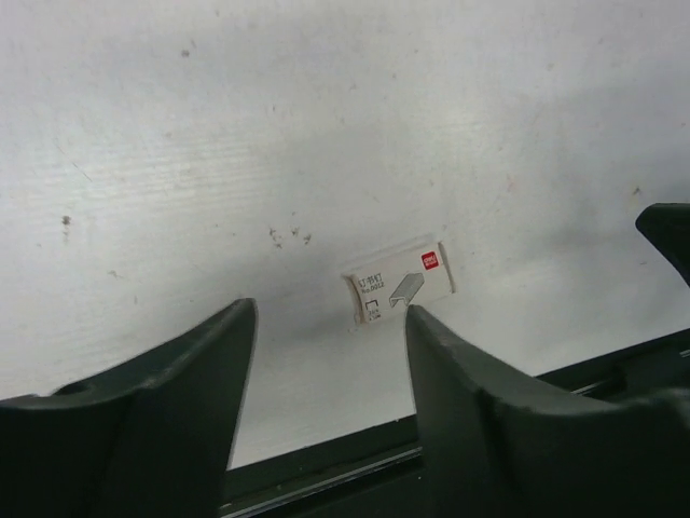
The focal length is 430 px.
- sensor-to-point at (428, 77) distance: 238 millimeters
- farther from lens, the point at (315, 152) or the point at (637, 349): The point at (637, 349)
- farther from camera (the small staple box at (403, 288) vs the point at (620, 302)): The point at (620, 302)
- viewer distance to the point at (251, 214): 217 millimeters
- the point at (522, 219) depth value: 262 millimeters
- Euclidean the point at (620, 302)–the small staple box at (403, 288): 163 millimeters
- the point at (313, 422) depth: 235 millimeters
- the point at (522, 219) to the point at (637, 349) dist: 138 millimeters
